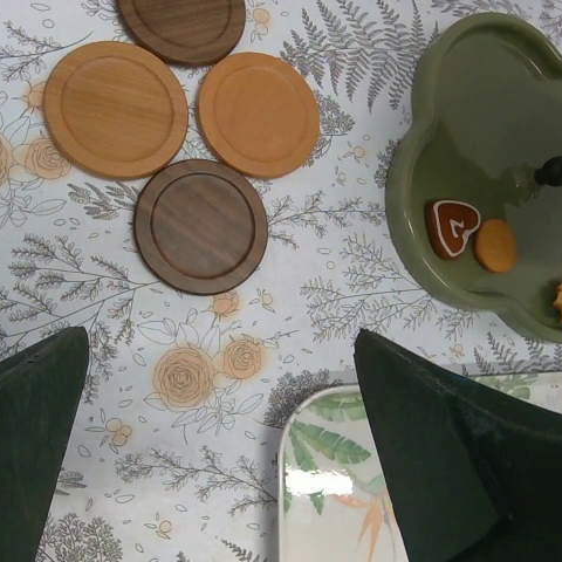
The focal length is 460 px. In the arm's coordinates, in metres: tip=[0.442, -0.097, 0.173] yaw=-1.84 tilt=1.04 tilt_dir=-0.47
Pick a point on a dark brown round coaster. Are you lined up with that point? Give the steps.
Dark brown round coaster: at (200, 219)
Going straight down, the gripper lands at: (150, 343)
Offset right in the image ≈ 0.029 m
Offset up in the image ≈ 0.081 m
Image right, in the arm's axes = (cos(yaw), sin(yaw)) = (cos(-1.84), sin(-1.84)) = (-0.266, -0.964)
Image up, in the arm's axes = (-sin(yaw), cos(yaw)) = (0.964, -0.266)
Move = offset right * image right + offset up * image up = 0.029 * (-0.266, -0.964) + 0.081 * (0.964, -0.266) = (0.070, -0.050) m
New position = tip + move = (0.442, -0.097) + (0.070, -0.050) = (0.512, -0.147) m
Distance to move = sqrt(0.070^2 + (-0.050)^2) = 0.086 m
Lined up (within 0.02 m)? 0.086 >= 0.02, so no
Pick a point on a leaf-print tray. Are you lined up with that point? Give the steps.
Leaf-print tray: at (335, 504)
Going straight down, the gripper lands at: (150, 343)
Offset right in the image ≈ 0.129 m
Offset up in the image ≈ -0.110 m
Image right, in the arm's axes = (cos(yaw), sin(yaw)) = (cos(-1.84), sin(-1.84)) = (-0.266, -0.964)
Image up, in the arm's axes = (-sin(yaw), cos(yaw)) = (0.964, -0.266)
Move = offset right * image right + offset up * image up = 0.129 * (-0.266, -0.964) + (-0.110) * (0.964, -0.266) = (-0.140, -0.095) m
New position = tip + move = (0.442, -0.097) + (-0.140, -0.095) = (0.302, -0.192) m
Distance to move = sqrt((-0.140)^2 + (-0.095)^2) = 0.169 m
Lined up (within 0.02 m)? 0.169 >= 0.02, so no
